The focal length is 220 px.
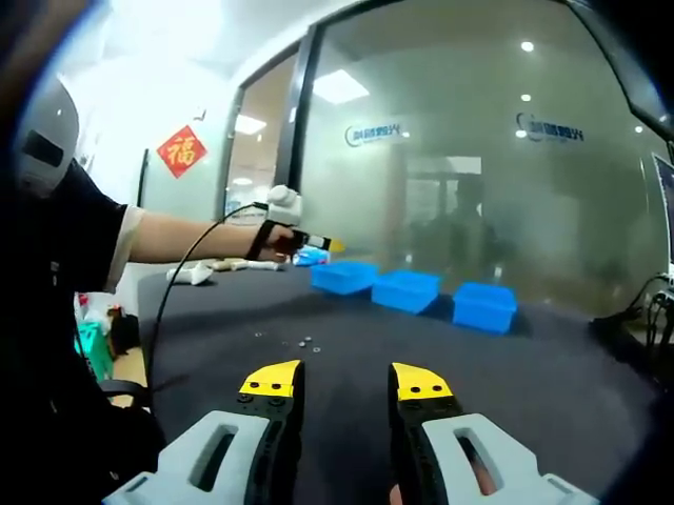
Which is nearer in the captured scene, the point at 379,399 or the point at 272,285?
the point at 379,399

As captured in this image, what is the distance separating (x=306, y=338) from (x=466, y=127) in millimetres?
711

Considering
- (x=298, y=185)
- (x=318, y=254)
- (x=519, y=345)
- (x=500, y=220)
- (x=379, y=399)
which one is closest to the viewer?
(x=379, y=399)

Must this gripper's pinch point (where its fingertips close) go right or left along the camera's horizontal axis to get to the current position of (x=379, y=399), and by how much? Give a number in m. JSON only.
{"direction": "right", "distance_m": 0.019}

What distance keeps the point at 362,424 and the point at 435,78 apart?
36.60 inches

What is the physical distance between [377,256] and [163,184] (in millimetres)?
1641

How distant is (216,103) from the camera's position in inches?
51.46

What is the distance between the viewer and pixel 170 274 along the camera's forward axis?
0.45m

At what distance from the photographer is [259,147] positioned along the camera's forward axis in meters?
1.32

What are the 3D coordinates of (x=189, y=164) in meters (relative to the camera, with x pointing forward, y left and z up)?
(1.300, 1.234, 0.745)

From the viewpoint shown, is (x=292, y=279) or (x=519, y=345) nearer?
(x=519, y=345)

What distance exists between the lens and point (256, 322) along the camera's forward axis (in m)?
0.33

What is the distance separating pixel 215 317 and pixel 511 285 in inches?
28.06

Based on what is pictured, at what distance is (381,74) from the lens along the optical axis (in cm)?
67.0

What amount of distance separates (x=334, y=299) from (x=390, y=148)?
21.74 inches

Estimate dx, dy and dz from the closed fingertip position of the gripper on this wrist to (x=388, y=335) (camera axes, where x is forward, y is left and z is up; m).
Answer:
(0.195, -0.050, -0.059)

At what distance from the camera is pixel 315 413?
15.7 centimetres

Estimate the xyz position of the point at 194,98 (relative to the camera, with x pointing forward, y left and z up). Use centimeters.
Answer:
(114.1, 126.6, 133.9)

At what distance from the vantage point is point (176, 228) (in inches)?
11.16

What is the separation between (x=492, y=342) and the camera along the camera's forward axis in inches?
11.12

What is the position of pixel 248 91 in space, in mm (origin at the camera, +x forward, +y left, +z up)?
(1432, 896, 1526)

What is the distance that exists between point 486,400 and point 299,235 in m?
0.41

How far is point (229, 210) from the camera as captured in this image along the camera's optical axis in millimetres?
1611

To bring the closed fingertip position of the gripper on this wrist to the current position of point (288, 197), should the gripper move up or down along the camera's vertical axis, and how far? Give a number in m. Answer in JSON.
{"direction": "up", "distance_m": 0.174}

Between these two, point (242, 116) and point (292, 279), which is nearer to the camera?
point (292, 279)

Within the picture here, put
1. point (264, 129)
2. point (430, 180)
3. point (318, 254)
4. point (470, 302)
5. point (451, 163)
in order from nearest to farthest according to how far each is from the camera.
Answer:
point (470, 302) < point (451, 163) < point (430, 180) < point (318, 254) < point (264, 129)

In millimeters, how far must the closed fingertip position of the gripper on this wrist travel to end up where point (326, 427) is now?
85
